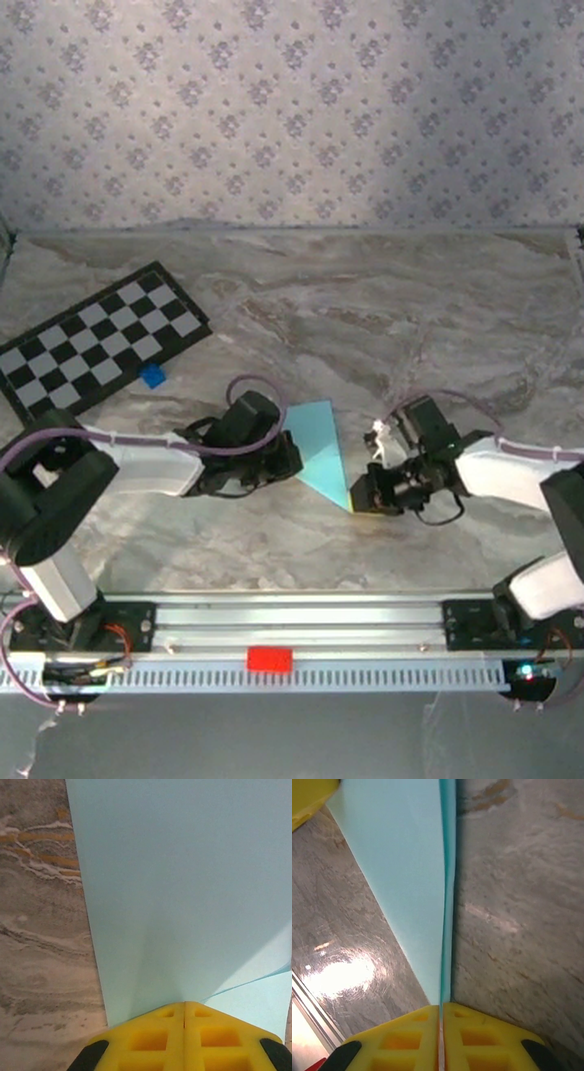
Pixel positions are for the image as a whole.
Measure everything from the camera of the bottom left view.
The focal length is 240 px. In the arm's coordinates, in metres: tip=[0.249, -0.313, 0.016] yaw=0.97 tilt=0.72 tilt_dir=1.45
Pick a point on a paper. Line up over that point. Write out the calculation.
Paper: pixel (188, 888)
Going straight down, the gripper lands at: (179, 1013)
Error right in the image ≈ 0.003 m
Error up in the image ≈ 0.049 m
Image right, in the arm's axes = (cos(yaw), sin(yaw)) = (cos(0.97), sin(0.97)) = (0.565, 0.825)
Image up, in the arm's axes = (-sin(yaw), cos(yaw)) = (-0.825, 0.565)
Move = error right × image right + error up × image up = 0.003 × (0.565, 0.825) + 0.049 × (-0.825, 0.565) = (-0.039, 0.030) m
Goal = tip + move = (0.249, -0.313) + (-0.039, 0.030) = (0.210, -0.283) m
Length of the move = √((-0.039)² + 0.030²) = 0.049 m
Lined up before moving (within 0.02 m)? 0.049 ≥ 0.02, so no
